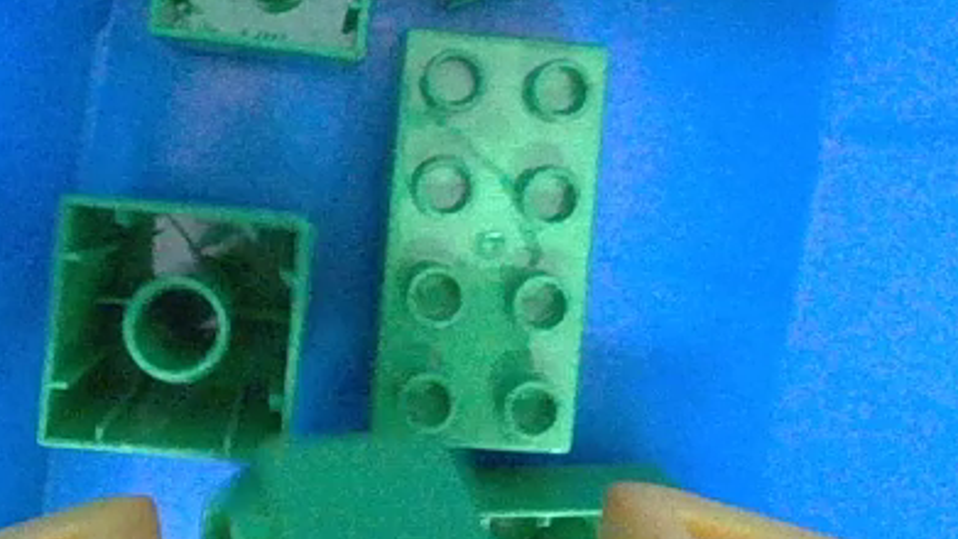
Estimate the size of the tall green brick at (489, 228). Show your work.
True size ≈ 6.2 cm
Edge pixels: (470, 447), (506, 39)
Apparent size = √((506 − 470)² + (447 − 39)²) = 410 px
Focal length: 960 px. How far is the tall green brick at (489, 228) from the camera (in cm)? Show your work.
Depth = focal length × true size ÷ apparent size = 960 × 6.2 ÷ 410 = 14.5 cm
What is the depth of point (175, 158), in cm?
16.1
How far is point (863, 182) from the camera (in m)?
0.16
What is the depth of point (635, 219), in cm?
16.6
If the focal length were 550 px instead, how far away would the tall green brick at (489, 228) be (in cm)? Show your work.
Depth = focal length × true size ÷ apparent size = 550 × 6.2 ÷ 410 = 8.3 cm
